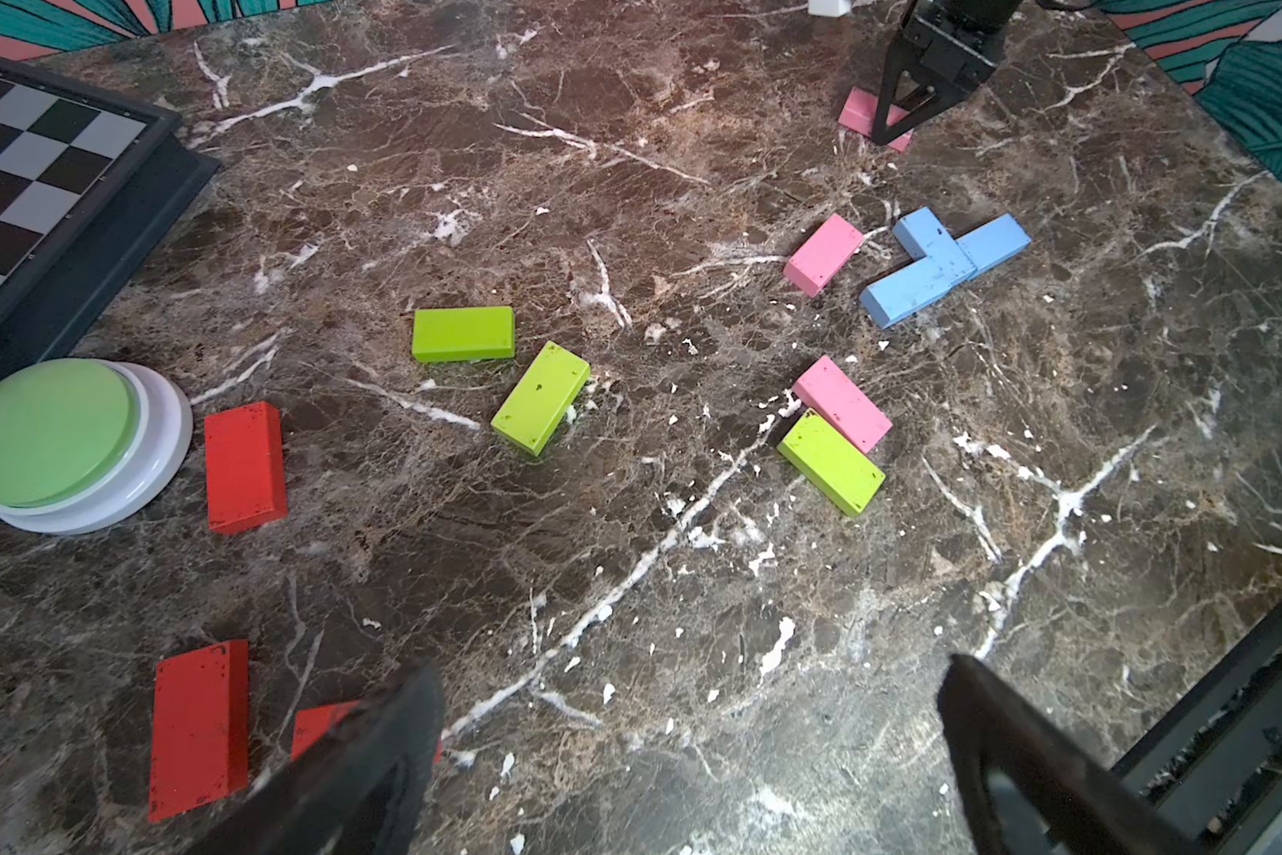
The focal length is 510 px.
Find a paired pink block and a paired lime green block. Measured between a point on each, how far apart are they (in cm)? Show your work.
Paired pink block: at (826, 391), depth: about 33.3 cm
Paired lime green block: at (816, 448), depth: about 31.5 cm
Difference across the image: about 3.5 cm
Depth difference = 33.3 - 31.5 = 1.8 cm
Distance = sqrt(difference across the image^2 + depth difference^2) = sqrt(3.5^2 + 1.8^2) = 3.9 cm
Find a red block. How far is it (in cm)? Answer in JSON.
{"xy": [198, 741], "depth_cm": 22.8}
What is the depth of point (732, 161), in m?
0.416
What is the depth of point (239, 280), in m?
0.328
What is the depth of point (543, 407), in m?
0.307
